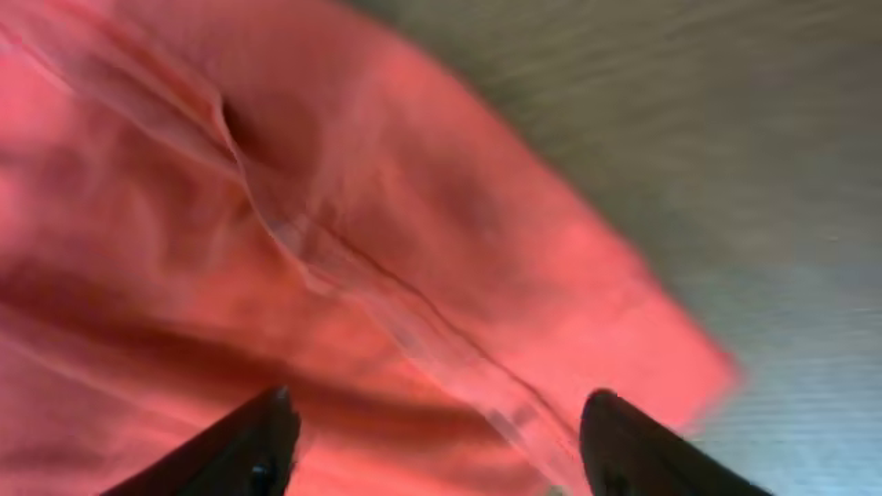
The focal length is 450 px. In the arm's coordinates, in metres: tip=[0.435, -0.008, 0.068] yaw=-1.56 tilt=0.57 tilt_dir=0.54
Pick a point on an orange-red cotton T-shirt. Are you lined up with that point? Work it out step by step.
Orange-red cotton T-shirt: at (277, 248)
Where the gripper would land: (498, 352)
Gap right in the picture ≈ -0.092 m
Gap up in the picture ≈ 0.038 m
Picture right, in the arm's axes = (cos(yaw), sin(yaw)) = (cos(-1.56), sin(-1.56)) = (0.011, -1.000)
Picture up, in the arm's axes = (-sin(yaw), cos(yaw)) = (1.000, 0.011)
Move = gap right × picture right + gap up × picture up = -0.092 × (0.011, -1.000) + 0.038 × (1.000, 0.011) = (0.037, 0.092) m
Goal = tip + move = (0.435, -0.008) + (0.037, 0.092) = (0.472, 0.084) m
Length of the move = √(0.037² + 0.092²) = 0.099 m
Lined up (within 0.02 m)? 0.099 ≥ 0.02, so no
